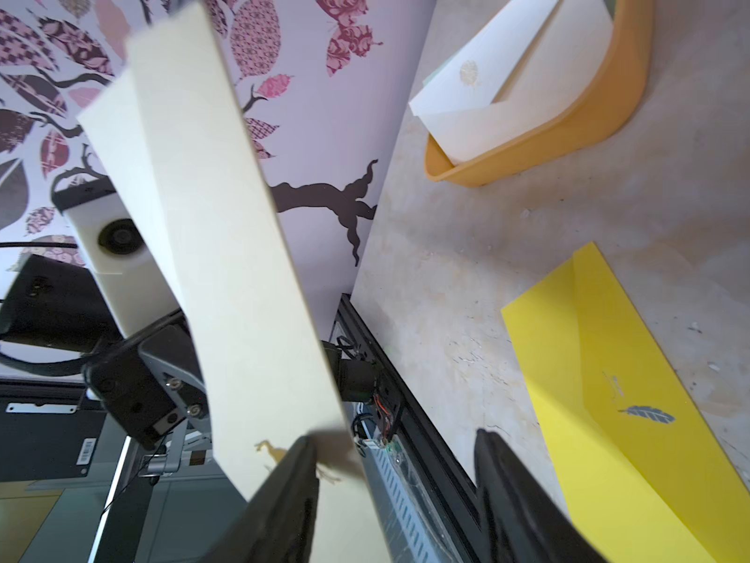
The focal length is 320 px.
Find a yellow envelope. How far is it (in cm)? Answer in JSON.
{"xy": [658, 497], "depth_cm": 19.5}
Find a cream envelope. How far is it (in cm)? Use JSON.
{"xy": [524, 69], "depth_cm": 28.1}
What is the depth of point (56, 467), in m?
0.700
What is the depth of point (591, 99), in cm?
22.9
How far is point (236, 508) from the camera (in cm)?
319.8
